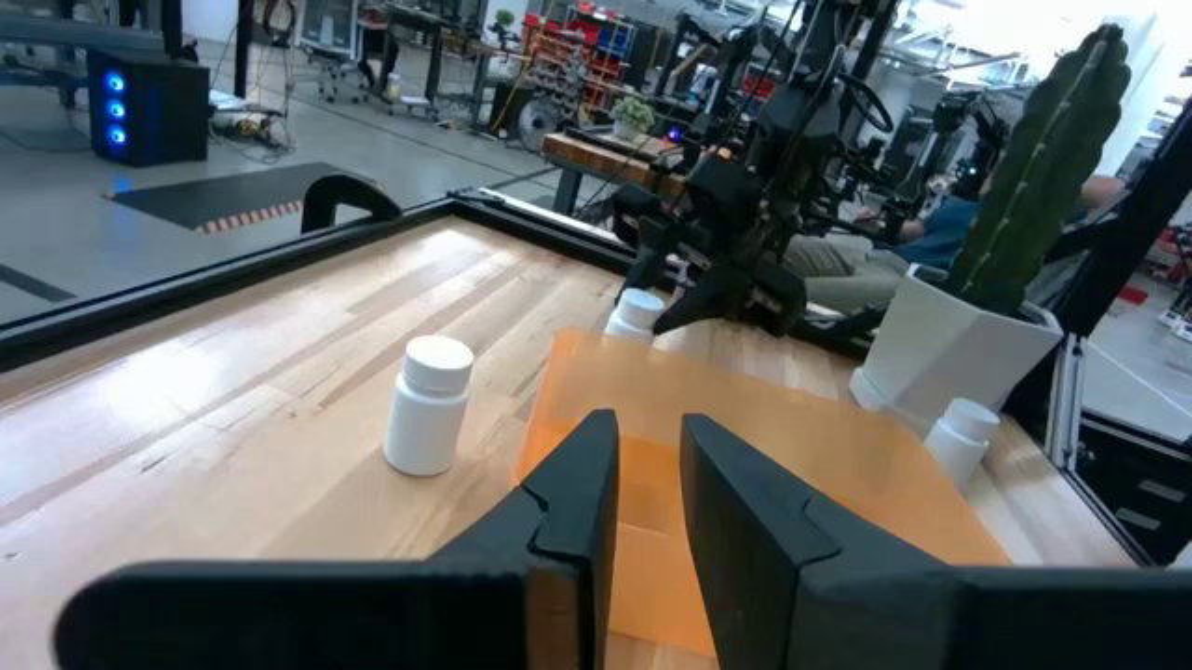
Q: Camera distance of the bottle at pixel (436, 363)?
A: 309 millimetres or so.
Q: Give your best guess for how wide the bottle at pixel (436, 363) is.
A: 37 millimetres or so.
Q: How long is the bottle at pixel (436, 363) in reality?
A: Somewhere around 79 millimetres.
